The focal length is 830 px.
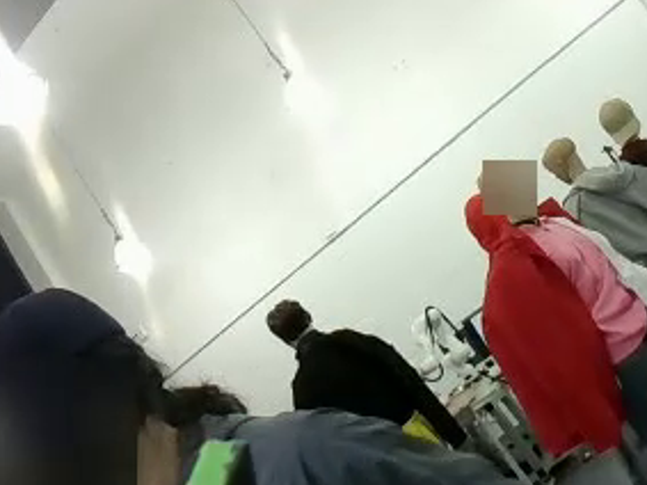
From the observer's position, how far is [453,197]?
20.438ft

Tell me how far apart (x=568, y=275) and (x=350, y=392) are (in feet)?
3.689

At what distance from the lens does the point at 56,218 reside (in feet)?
25.363

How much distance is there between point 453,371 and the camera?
535.1cm

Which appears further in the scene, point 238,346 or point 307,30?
point 238,346

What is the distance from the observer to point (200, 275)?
23.784 ft

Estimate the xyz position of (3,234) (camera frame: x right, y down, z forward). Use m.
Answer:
(-3.347, -0.061, 8.173)

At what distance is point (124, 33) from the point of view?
7002 millimetres

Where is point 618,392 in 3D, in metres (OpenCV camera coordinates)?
(0.888, 0.465, 2.369)

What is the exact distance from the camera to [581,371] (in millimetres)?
2363

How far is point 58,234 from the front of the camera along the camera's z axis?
7.762 m

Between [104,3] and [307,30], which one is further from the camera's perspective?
[104,3]

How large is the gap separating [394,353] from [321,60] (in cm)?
363.0

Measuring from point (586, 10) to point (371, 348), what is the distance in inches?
141.82

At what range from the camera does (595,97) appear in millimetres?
5768

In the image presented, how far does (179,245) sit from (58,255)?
1.440 m

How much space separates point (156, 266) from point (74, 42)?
218.3 centimetres

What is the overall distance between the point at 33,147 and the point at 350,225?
332.0cm

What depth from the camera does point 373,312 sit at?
6587mm

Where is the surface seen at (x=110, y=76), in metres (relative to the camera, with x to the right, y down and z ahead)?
(-1.929, -1.456, 7.136)
